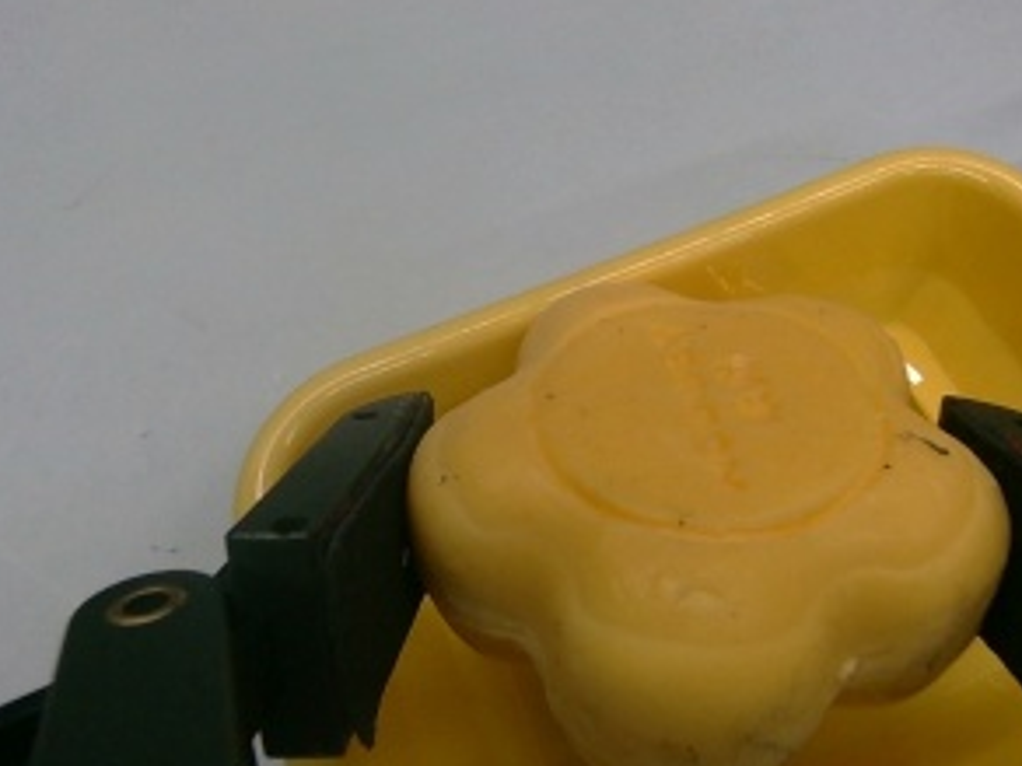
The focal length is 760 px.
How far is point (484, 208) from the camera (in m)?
0.168
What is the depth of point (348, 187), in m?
0.172
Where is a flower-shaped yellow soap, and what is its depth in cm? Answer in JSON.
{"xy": [708, 529], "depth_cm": 6.6}
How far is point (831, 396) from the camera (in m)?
0.076
